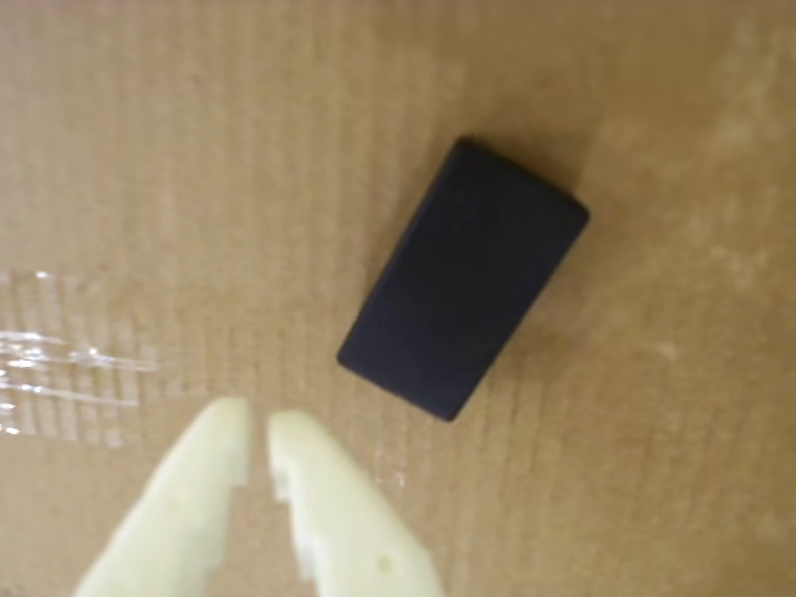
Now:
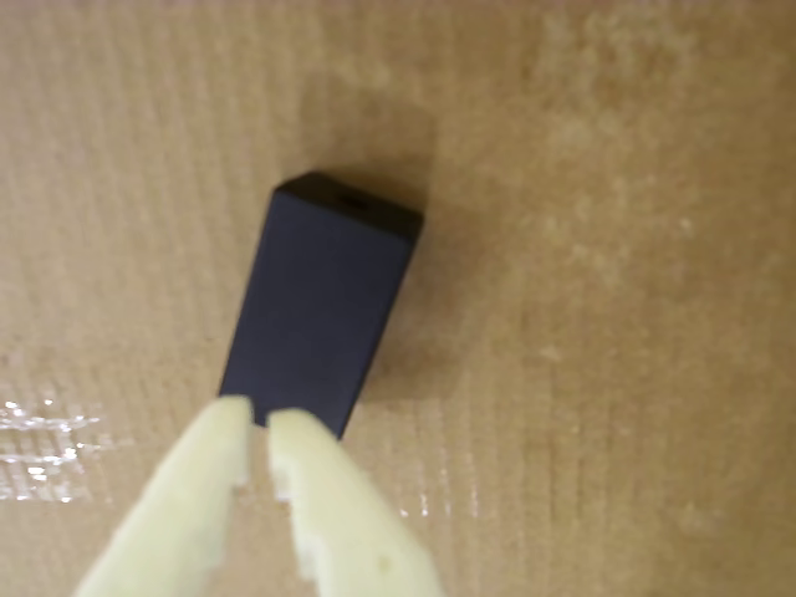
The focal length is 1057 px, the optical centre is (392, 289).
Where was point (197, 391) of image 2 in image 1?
[289, 346]
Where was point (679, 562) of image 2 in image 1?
[746, 568]
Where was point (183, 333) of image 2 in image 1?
[290, 284]
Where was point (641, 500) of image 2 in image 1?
[723, 504]
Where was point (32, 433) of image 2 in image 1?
[95, 371]
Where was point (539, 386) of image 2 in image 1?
[648, 380]
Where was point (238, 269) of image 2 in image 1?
[365, 224]
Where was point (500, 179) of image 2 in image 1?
[654, 172]
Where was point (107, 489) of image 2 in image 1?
[166, 440]
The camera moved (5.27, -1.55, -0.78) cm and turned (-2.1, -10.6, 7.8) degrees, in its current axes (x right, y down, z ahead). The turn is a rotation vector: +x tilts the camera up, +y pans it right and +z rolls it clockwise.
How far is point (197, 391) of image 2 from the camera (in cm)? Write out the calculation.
In image 1: (289, 346)
Lens distortion: small
Without the rotation = (289, 346) rotated by (2.1, 10.6, -7.8) degrees = (491, 307)
Shift in x = 491 − 197 = 294 px
Pixels from centre = 491 − 392 = 99 px
Depth = (focal length × move right − pixels from centre × move ahead) / shift = (1057 × 5.27 − 99 × (-0.78)) / 294 = (5570.39 − (-77.22)) / 294 = 5647.61 / 294 = 19.2 cm
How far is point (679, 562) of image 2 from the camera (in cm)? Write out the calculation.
In image 1: (746, 568)
Lens distortion: small
Without the rotation = (746, 568) rotated by (2.1, 10.6, -7.8) degrees = (1012, 481)
Shift in x = 1012 − 679 = 333 px
Pixels from centre = 1012 − 392 = 620 px
Depth = (focal length × move right − pixels from centre × move ahead) / shift = (1057 × 5.27 − 620 × (-0.78)) / 333 = (5570.39 − (-483.6)) / 333 = 6053.99 / 333 = 18.2 cm
